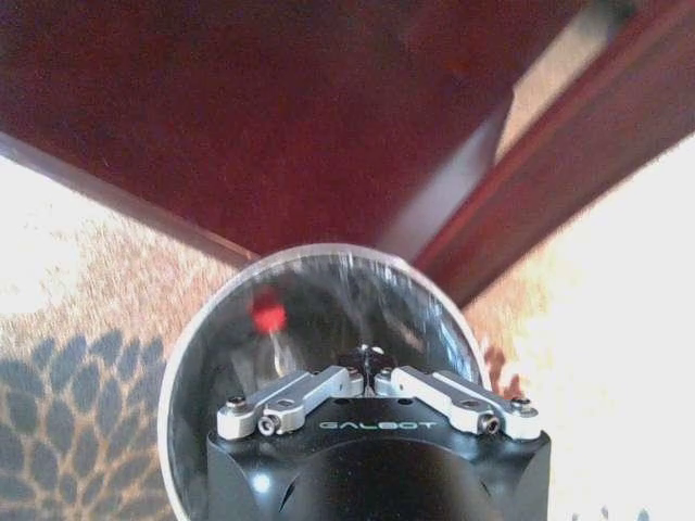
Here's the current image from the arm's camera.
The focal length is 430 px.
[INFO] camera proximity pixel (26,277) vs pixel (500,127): pixel (26,277)
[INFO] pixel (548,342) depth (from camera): 0.675 meters
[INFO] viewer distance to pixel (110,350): 0.512 meters
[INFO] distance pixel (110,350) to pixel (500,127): 0.652 meters
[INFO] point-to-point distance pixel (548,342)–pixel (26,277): 0.742 meters
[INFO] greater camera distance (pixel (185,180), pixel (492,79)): pixel (492,79)
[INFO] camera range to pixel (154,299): 0.544 meters
